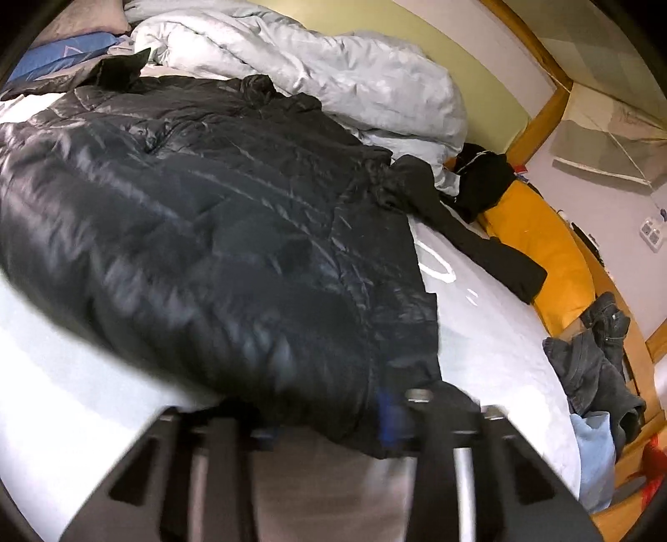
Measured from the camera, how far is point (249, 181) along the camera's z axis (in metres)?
0.19

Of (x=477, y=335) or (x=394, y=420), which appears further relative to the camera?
(x=477, y=335)

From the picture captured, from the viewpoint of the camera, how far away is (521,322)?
1.187 ft

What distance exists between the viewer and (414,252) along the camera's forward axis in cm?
26.6

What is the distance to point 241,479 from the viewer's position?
47 millimetres

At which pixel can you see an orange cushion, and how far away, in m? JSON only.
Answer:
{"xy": [538, 246], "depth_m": 0.527}

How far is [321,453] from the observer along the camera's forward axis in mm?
102

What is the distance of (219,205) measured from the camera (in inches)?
5.96

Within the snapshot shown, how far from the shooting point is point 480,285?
351mm

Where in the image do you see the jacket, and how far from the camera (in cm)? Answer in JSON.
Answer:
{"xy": [278, 153], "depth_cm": 25.0}

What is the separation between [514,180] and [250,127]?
0.87m

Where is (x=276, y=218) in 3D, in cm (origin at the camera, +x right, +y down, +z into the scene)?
(-3.9, -4.4, 17.3)

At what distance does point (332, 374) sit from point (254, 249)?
0.272 feet

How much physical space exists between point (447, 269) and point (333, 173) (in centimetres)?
19.1

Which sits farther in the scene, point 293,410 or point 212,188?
point 212,188

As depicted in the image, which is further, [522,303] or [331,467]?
[522,303]

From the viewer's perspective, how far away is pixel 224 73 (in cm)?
43.5

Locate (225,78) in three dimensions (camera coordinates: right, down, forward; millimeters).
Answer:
(-263, -503, 443)

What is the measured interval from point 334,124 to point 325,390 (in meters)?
0.53
